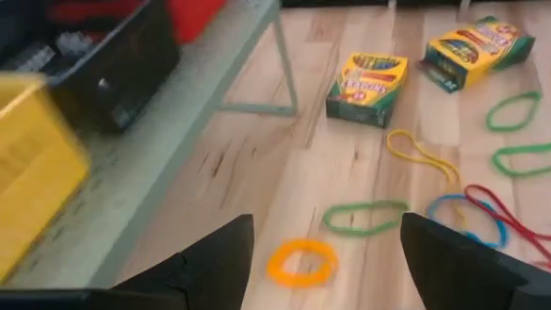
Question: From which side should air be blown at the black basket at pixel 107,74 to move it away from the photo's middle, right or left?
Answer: Right

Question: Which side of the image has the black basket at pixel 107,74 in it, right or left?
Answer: Left

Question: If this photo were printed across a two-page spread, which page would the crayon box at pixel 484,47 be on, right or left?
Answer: Right

